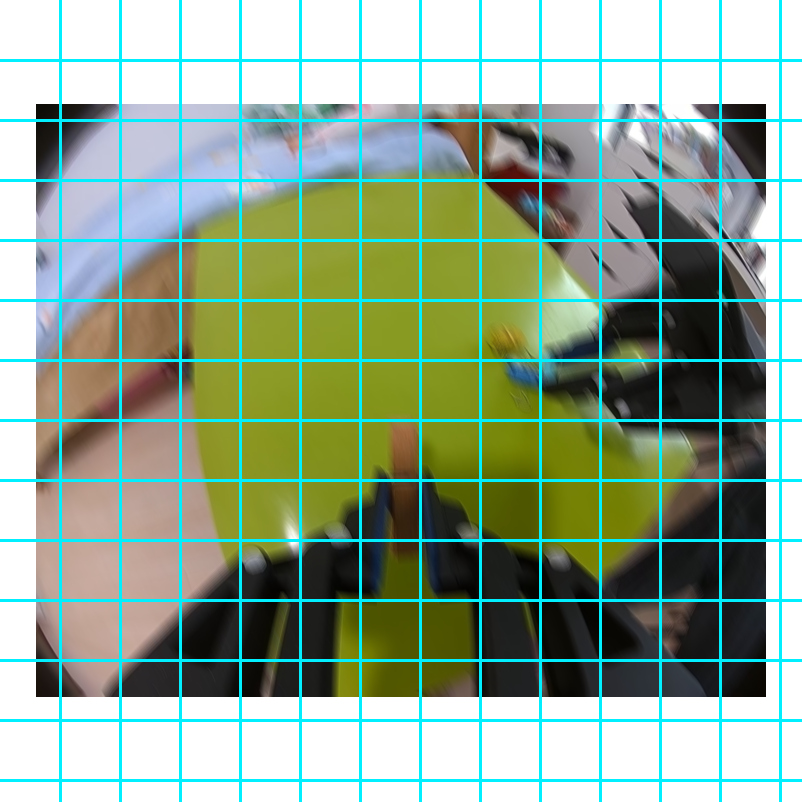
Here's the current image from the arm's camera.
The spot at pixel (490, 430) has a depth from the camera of 18.1 centimeters.
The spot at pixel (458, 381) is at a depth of 19.5 centimeters.
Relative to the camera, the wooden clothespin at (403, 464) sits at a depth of 12.0 centimeters.
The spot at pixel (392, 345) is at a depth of 20.3 centimeters.
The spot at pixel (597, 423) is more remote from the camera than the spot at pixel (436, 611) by 6.0 centimeters.
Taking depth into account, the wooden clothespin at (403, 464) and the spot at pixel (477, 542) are 5.3 centimeters apart.
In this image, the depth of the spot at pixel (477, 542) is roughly 7.4 centimeters.
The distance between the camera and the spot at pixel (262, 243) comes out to 25.6 centimeters.
